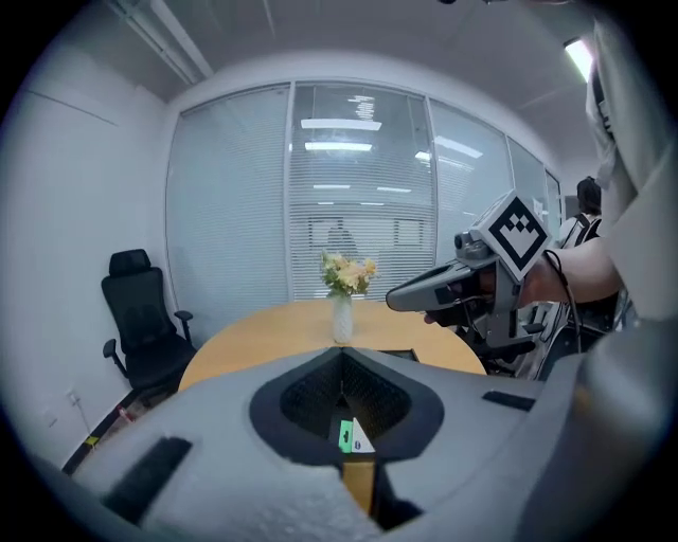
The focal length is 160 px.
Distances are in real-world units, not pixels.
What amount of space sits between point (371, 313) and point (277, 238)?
28.81 inches

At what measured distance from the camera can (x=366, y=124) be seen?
0.843m

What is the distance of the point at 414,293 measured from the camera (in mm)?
154

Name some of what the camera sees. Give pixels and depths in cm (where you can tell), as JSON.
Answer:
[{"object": "vase", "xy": [342, 314], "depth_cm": 51.8}, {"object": "bandage box", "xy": [346, 436]}]

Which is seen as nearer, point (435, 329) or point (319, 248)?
point (435, 329)

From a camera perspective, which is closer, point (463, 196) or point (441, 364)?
point (441, 364)

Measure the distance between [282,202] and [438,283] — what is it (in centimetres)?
101.8

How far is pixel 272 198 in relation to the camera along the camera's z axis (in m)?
0.921

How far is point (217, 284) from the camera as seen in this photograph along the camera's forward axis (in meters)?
1.004

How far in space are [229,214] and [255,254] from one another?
0.332m

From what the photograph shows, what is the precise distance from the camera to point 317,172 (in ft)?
2.977

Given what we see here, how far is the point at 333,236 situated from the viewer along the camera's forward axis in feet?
3.293

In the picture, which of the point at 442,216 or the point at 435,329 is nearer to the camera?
the point at 435,329

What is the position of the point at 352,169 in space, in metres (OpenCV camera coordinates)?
(0.085, -0.653, 0.916)

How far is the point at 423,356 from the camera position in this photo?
442 millimetres

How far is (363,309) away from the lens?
81.6 centimetres

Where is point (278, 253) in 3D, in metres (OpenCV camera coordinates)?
(-0.396, -0.120, 1.000)

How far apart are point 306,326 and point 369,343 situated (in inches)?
10.78
